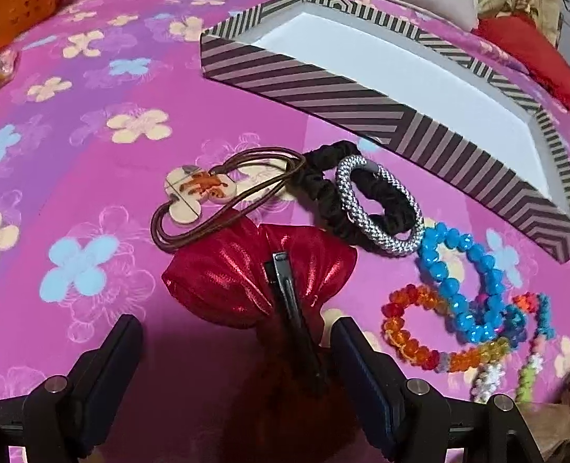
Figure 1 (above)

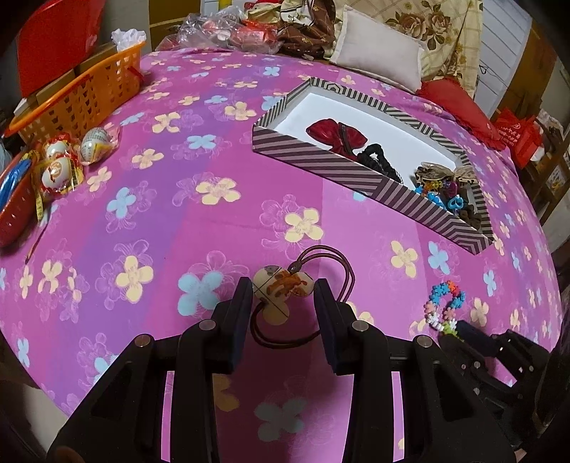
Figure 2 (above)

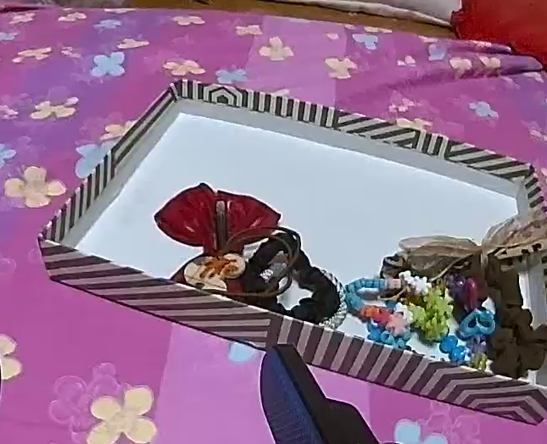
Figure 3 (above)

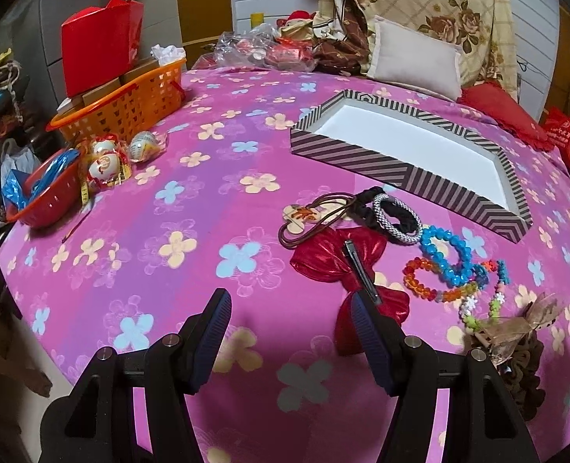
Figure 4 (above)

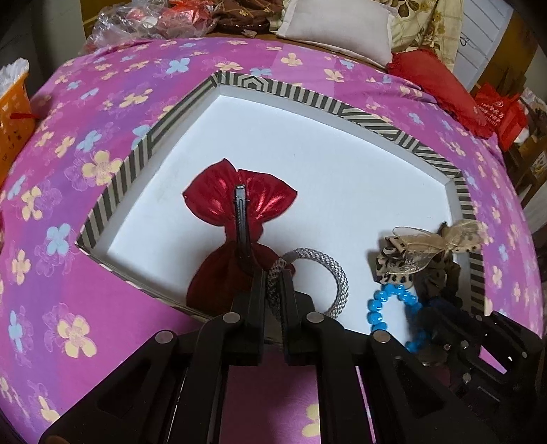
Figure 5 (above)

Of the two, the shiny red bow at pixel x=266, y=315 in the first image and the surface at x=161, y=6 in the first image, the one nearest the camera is the shiny red bow at pixel x=266, y=315 in the first image.
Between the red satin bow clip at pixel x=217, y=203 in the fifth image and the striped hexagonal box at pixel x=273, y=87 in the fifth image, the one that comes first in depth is the red satin bow clip.
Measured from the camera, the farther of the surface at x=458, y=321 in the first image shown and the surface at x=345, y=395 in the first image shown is the surface at x=458, y=321 in the first image shown.
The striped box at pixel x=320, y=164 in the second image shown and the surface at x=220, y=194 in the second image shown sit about 11 centimetres from each other.
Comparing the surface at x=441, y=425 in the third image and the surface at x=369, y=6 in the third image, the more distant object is the surface at x=369, y=6 in the third image.
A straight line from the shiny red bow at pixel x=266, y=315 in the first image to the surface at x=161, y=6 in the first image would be 41 centimetres long.
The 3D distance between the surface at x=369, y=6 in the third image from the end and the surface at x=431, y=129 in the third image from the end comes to 46 centimetres.
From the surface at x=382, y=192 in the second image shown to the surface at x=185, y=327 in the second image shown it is 22 centimetres.
